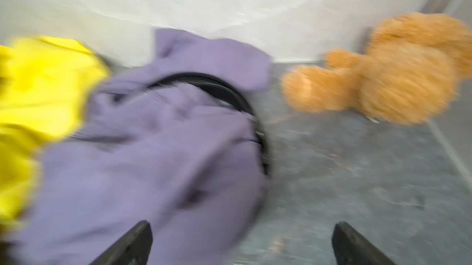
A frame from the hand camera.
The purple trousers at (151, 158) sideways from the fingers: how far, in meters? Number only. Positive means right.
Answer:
-0.097
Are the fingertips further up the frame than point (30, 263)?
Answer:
yes
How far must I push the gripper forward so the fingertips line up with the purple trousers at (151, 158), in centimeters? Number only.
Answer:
9.1
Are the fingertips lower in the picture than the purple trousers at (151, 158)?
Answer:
yes
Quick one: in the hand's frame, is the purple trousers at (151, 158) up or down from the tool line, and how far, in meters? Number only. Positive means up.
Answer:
-0.026
